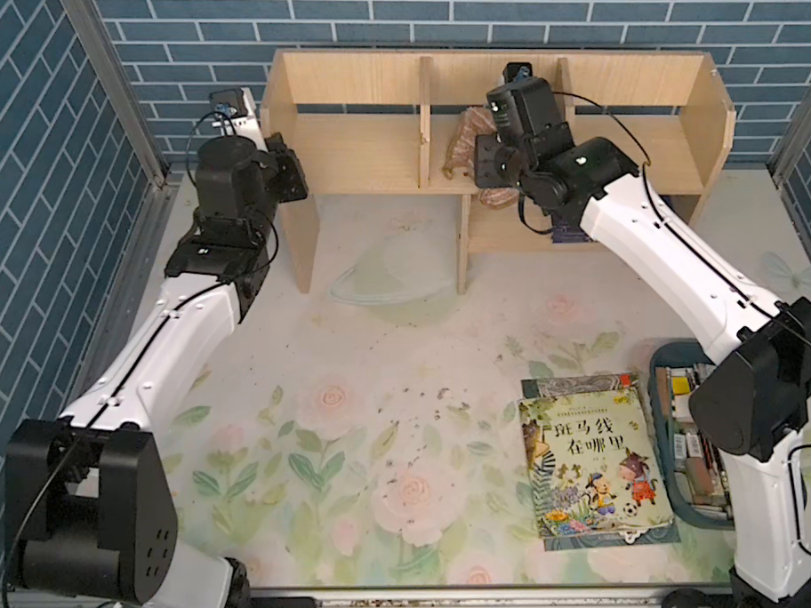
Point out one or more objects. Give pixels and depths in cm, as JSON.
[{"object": "illustrated children's picture book", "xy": [599, 484], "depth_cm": 85.1}]
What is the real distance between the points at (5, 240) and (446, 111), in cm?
59.6
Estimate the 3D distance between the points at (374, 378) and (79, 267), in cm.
49.6
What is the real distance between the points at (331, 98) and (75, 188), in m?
0.425
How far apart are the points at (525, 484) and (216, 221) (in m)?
0.526
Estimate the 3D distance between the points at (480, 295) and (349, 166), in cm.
32.1
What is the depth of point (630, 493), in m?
0.844
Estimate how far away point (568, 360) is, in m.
0.985
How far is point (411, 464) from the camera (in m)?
0.877
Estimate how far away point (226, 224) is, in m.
0.638
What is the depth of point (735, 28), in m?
1.044
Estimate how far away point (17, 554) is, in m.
0.435
